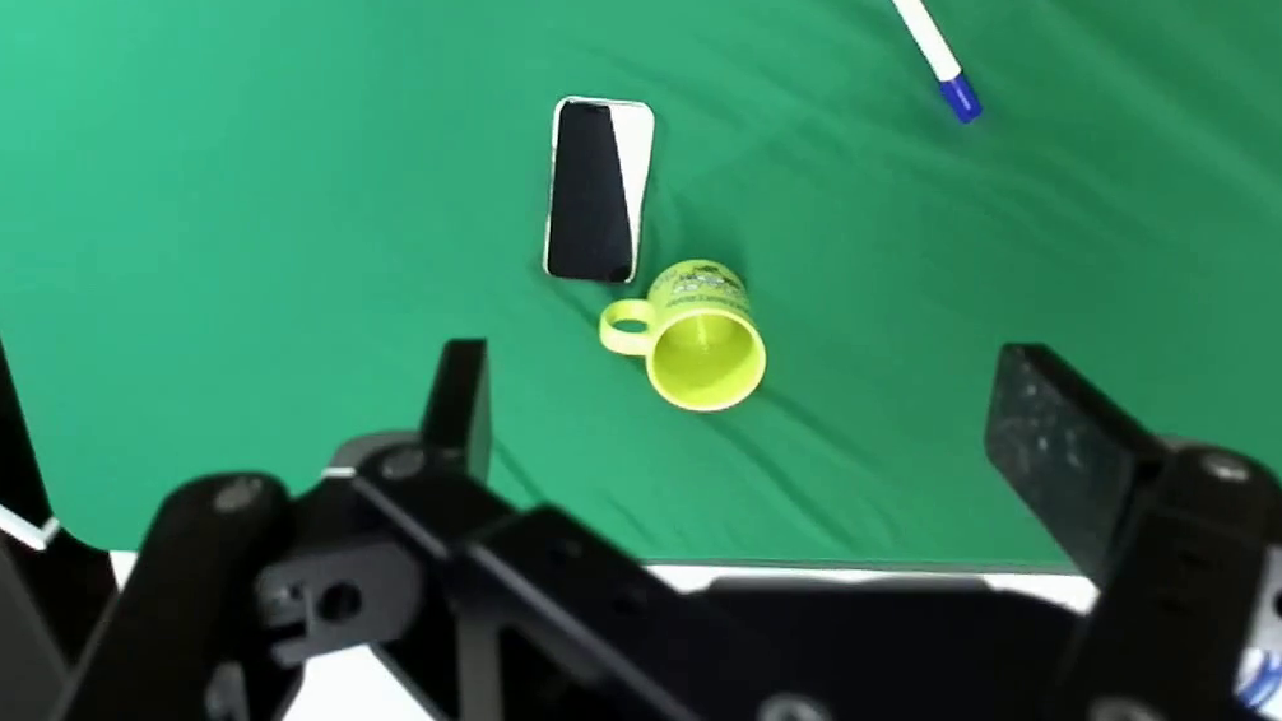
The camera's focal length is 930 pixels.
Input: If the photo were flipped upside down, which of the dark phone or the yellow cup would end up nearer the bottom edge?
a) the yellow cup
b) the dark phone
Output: b
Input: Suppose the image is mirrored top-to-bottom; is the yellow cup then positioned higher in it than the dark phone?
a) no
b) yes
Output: b
